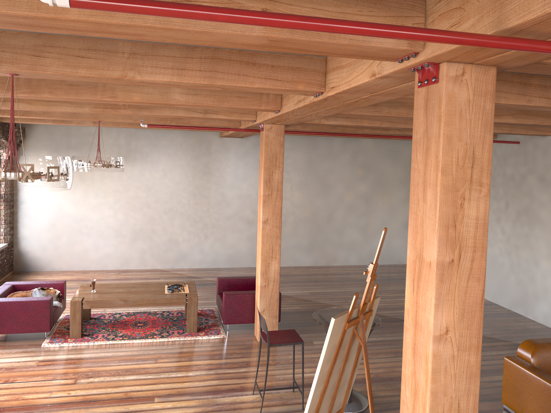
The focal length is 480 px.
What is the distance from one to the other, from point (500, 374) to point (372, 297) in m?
3.59

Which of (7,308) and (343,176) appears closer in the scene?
(7,308)

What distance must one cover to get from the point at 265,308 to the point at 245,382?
1.36 m

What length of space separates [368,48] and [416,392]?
5.90 ft

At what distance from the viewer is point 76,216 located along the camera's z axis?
10528mm

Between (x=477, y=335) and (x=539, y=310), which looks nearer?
(x=477, y=335)

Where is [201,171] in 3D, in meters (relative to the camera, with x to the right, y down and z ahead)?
(-1.72, -0.31, 11.08)

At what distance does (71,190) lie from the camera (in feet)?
34.4

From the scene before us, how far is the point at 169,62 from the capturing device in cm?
345

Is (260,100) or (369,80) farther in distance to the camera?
(260,100)

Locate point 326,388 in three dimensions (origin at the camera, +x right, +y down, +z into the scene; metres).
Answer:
(0.36, 1.43, 3.34)

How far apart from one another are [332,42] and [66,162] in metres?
2.16

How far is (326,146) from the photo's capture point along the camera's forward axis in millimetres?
11731

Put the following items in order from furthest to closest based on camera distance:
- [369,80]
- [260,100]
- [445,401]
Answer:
[260,100], [369,80], [445,401]

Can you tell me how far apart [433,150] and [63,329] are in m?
6.39

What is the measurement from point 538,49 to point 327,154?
32.7 feet

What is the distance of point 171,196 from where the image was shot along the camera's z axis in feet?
36.0

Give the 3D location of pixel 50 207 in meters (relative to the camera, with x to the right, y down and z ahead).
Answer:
(-4.90, 0.50, 10.40)

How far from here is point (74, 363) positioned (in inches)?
232

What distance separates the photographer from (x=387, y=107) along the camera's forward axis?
17.8ft

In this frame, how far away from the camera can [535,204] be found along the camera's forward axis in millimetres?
8138

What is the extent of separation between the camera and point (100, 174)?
1059 cm

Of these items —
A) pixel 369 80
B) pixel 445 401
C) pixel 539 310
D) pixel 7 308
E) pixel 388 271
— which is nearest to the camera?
pixel 445 401
